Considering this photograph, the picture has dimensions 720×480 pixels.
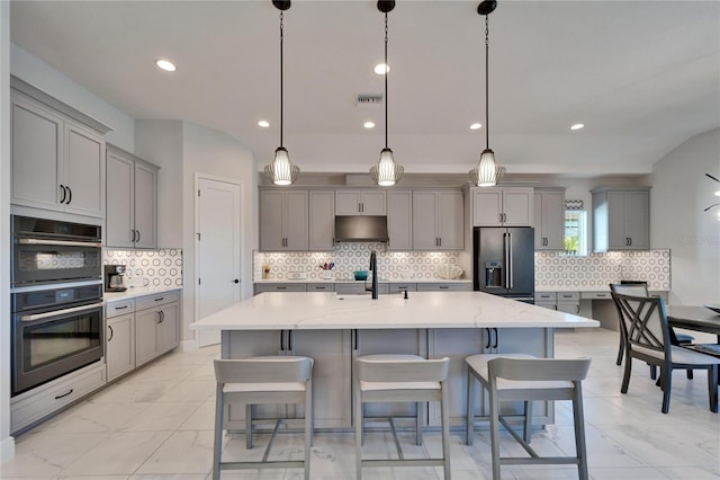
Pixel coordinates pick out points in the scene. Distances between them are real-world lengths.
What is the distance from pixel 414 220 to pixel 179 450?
4.25 metres

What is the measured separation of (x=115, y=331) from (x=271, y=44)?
3004mm

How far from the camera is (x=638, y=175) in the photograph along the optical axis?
5.47m

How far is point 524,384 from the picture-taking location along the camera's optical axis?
66.7 inches

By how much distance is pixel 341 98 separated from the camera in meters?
3.57

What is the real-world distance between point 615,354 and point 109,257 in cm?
636

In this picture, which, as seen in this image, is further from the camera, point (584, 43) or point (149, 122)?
point (149, 122)

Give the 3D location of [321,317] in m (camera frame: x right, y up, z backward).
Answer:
(-0.24, -0.47, -1.95)

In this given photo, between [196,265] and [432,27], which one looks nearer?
[432,27]

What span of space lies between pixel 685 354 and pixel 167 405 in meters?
4.37

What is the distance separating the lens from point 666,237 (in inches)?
201

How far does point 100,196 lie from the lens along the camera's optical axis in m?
2.81

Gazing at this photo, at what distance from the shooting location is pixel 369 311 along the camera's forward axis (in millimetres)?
2160

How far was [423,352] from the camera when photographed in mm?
2172

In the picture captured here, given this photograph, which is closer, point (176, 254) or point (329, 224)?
point (176, 254)

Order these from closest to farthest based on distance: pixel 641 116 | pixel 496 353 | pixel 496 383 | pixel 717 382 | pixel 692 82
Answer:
pixel 496 383 < pixel 496 353 < pixel 717 382 < pixel 692 82 < pixel 641 116

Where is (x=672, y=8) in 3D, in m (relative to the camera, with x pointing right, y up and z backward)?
(2.22, 1.65, -2.26)

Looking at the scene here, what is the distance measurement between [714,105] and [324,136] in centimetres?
491

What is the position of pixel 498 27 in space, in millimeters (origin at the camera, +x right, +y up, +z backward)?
(1068, 1630, -2439)

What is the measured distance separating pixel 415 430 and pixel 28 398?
2.67 meters

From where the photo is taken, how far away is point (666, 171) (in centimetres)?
512

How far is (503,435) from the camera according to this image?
2.22 metres

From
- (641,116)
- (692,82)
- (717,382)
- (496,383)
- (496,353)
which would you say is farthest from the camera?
(641,116)
